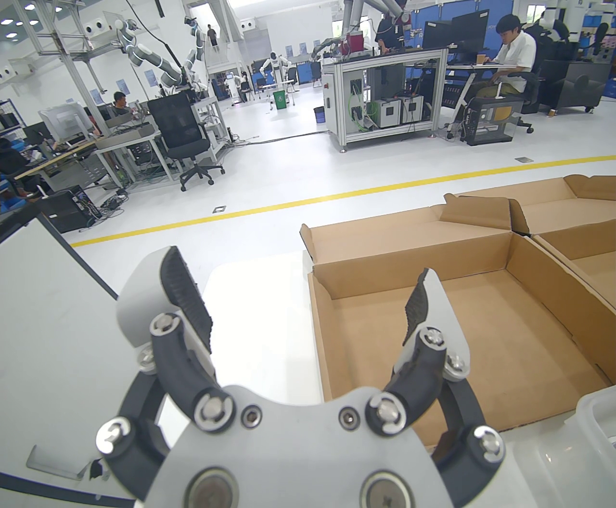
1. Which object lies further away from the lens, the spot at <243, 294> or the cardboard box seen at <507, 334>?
The spot at <243, 294>
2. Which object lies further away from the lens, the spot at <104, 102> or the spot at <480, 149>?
The spot at <104, 102>
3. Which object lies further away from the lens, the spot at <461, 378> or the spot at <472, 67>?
The spot at <472, 67>
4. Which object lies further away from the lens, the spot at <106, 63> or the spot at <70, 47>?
The spot at <106, 63>
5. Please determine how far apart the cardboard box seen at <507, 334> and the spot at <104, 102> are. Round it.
530 centimetres
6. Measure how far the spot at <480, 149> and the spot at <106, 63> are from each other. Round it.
553 centimetres
